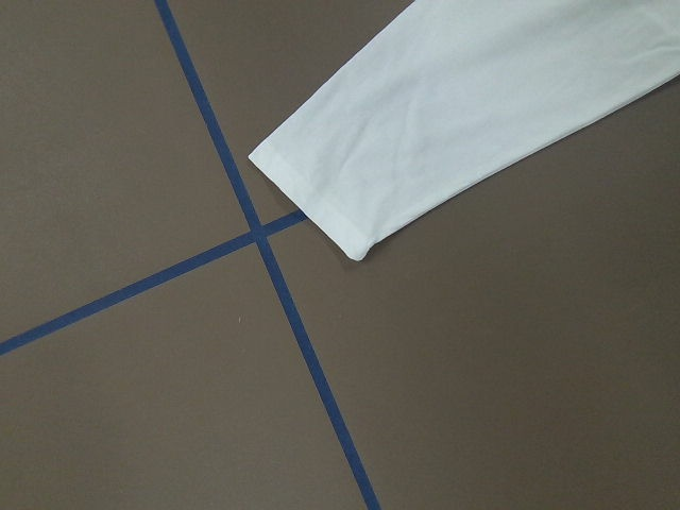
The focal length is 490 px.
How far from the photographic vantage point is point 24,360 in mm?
426

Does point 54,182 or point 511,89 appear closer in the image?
point 511,89

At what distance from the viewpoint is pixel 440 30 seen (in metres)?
0.401

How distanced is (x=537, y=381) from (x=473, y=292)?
85 millimetres

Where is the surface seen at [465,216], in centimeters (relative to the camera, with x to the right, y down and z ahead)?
(10.0, -3.4, 39.6)

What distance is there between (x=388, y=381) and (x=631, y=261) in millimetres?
212

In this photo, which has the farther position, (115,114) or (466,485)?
(115,114)

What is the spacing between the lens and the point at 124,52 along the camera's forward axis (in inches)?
16.78

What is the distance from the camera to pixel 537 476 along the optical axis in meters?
0.385

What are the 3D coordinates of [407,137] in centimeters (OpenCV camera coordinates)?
(5.4, -9.8, 40.1)

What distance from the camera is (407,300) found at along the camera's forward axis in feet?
1.307

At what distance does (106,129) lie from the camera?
426 millimetres

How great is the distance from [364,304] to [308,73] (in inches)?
7.75

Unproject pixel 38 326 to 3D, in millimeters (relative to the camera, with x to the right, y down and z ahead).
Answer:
(-261, 59, 426)

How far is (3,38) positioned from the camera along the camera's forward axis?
437mm

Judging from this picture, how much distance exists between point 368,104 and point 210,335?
23.1cm

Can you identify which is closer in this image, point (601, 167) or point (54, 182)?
point (601, 167)

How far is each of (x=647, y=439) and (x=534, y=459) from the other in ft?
0.284

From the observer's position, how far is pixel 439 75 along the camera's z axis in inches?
15.75

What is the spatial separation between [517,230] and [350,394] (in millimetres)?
188

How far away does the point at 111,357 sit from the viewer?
1.374 feet
